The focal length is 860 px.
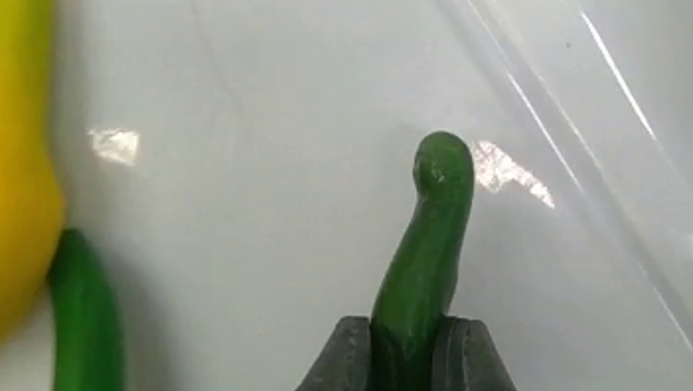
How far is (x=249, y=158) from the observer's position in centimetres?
17.1

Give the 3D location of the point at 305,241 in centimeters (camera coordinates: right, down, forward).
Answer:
(-0.8, 0.9, 17.3)

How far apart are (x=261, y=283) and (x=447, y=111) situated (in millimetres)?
50

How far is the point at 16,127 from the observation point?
0.154 metres

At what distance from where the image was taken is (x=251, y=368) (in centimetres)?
17.5

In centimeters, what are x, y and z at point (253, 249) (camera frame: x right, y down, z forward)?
(-1.8, 1.1, 17.3)

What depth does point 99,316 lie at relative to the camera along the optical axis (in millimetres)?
162

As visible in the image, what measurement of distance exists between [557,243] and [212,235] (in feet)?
0.227

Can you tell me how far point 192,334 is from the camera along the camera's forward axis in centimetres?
17.4

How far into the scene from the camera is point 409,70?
17.0 cm

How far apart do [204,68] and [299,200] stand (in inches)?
1.22

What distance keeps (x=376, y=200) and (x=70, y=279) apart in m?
0.059

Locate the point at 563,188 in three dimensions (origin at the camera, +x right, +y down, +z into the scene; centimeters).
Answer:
(4.4, -0.1, 17.1)

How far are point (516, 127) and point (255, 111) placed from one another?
0.052 m

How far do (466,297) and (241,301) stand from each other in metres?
0.045

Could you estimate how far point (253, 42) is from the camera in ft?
0.556

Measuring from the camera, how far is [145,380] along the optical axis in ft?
0.574

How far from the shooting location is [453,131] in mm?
170
